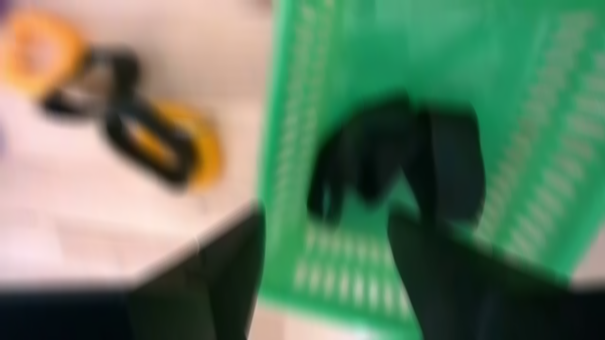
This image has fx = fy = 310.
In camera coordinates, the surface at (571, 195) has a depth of 10.7 cm.
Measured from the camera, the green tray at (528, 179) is 12.9 cm away.
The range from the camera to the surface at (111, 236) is 22.1 cm.
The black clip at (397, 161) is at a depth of 13.0 cm.
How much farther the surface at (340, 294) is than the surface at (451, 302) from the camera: 7.1 cm.
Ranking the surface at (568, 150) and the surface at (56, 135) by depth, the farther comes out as the surface at (56, 135).
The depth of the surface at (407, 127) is 13.1 cm.
